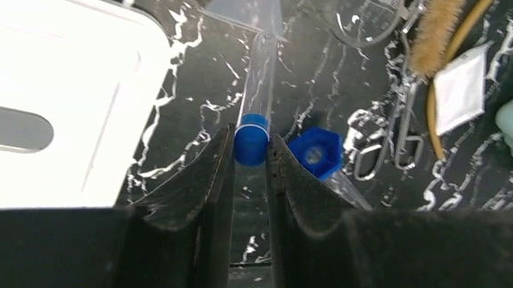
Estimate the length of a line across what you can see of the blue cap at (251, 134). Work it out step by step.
Real size ≈ 1.8 cm
Opposite edges: (251, 114), (251, 166)
Apparent size = 166 - 114 = 52 px
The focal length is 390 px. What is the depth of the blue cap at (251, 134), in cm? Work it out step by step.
Distance = focal length * real size / apparent size = 390 * 1.8 / 52 = 13.5 cm
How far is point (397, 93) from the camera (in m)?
0.373
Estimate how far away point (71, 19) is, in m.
0.249
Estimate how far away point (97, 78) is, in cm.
27.3
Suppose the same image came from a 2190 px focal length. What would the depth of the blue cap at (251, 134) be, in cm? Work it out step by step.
Distance = focal length * real size / apparent size = 2190 * 1.8 / 52 = 75.8 cm
